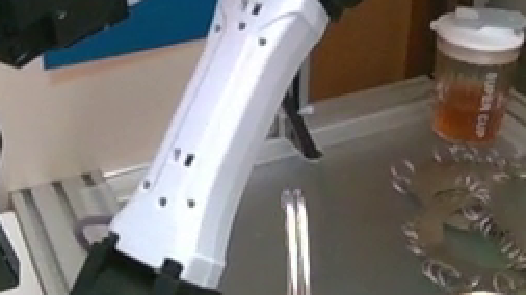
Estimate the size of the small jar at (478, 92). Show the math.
Physical size ~ 14.3 cm
Edges: (478, 9), (478, 142)
Size in pixels = 142 - 9 = 133 px
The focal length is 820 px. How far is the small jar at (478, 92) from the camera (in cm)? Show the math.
Distance = focal length * physical size / size in pixels = 820 * 14.3 / 133 = 88.2 cm
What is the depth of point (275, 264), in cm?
71.1
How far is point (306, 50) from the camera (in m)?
0.527
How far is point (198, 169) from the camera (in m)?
0.494
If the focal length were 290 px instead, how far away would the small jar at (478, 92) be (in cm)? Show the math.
Distance = focal length * physical size / size in pixels = 290 * 14.3 / 133 = 31.2 cm
